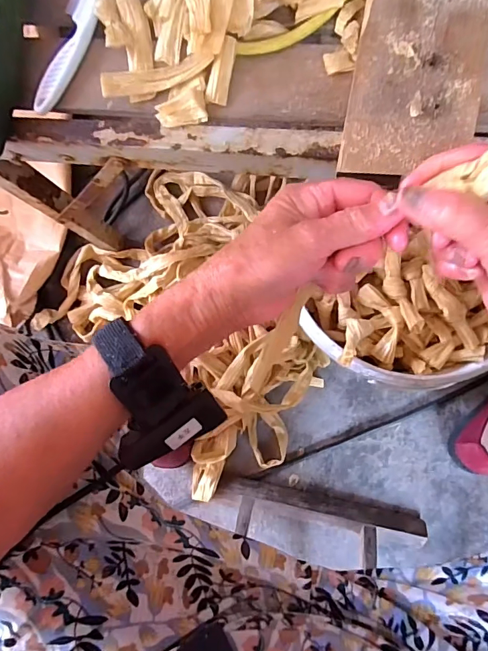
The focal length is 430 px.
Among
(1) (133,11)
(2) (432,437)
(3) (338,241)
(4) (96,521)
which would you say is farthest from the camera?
(2) (432,437)

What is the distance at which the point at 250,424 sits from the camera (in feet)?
2.14

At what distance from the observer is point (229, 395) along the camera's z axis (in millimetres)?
555

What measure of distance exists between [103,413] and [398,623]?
24.3cm

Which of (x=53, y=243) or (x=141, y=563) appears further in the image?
(x=53, y=243)

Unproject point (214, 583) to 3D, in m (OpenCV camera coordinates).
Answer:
(-0.022, 0.195, 0.313)

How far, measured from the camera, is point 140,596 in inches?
11.25

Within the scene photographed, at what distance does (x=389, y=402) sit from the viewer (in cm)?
64.6

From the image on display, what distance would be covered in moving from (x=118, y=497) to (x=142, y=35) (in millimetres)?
350

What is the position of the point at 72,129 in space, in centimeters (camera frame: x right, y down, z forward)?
(-13.8, -15.6, 35.4)

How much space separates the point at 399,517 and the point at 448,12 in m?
0.58

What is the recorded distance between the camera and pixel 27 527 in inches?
9.52

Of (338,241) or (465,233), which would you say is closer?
(465,233)

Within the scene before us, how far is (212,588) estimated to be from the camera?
1.024 feet

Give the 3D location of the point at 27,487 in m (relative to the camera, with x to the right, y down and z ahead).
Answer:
(-0.114, 0.085, 0.222)

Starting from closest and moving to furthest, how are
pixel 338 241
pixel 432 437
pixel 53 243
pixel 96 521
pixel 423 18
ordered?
pixel 338 241
pixel 96 521
pixel 423 18
pixel 432 437
pixel 53 243

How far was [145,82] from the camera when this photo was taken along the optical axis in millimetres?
341

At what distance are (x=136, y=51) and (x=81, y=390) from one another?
0.28 metres

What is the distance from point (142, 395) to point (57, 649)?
0.586ft

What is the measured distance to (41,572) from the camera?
0.26 metres

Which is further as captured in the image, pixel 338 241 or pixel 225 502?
pixel 225 502

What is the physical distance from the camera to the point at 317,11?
12.87 inches

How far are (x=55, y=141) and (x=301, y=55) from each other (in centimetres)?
20.6
